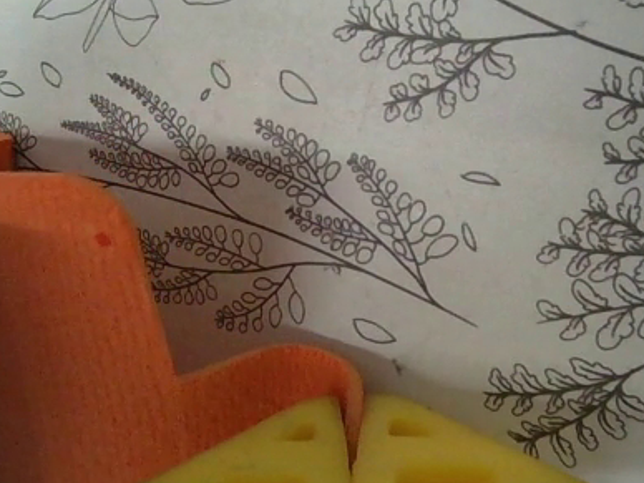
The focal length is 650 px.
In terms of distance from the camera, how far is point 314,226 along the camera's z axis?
9.6cm

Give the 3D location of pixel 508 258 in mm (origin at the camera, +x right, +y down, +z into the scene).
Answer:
(25, 2, 85)

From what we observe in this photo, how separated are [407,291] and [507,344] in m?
0.015

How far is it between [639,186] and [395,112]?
32mm

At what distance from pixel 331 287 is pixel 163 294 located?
3.1 cm

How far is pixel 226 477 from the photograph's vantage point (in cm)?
7.4

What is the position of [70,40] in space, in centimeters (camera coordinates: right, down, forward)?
(-4.3, -3.4, 10.9)

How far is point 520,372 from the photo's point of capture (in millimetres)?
88

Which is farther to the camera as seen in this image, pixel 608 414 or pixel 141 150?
pixel 141 150

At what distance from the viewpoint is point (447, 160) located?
3.39 inches

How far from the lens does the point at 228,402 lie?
3.82 inches

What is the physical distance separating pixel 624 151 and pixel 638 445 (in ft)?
0.123

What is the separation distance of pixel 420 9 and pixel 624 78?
27 mm

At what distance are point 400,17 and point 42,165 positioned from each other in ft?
0.230

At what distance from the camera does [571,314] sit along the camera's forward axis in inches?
3.28

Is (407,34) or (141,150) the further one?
(141,150)

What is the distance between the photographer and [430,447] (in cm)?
7.7

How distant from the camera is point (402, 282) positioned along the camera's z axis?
0.302 feet

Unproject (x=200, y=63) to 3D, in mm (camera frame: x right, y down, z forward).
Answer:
(-19, -28, 99)

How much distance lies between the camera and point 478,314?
0.088m

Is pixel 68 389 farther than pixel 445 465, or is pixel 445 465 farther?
pixel 68 389
